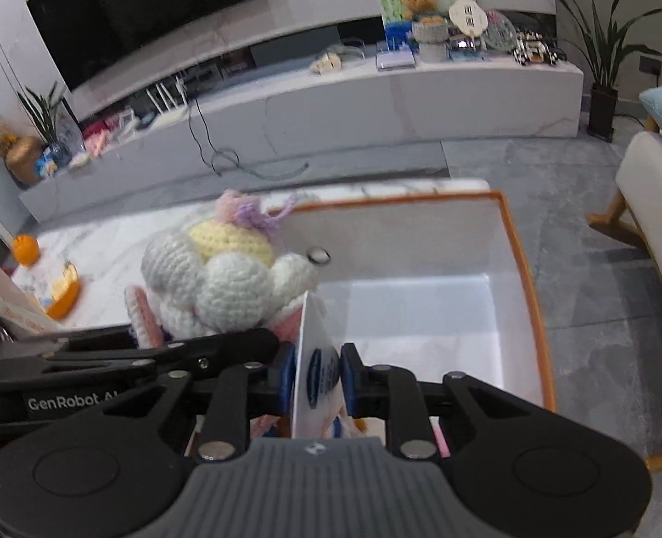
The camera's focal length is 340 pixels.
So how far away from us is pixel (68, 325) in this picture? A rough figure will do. about 0.45 metres
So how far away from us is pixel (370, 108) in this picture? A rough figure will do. about 1.16 metres
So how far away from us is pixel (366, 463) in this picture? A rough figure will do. about 0.05 metres
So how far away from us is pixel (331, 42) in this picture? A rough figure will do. about 1.23 metres
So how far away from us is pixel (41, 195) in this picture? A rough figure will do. about 1.70 metres
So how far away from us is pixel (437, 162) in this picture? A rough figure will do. about 1.14 metres
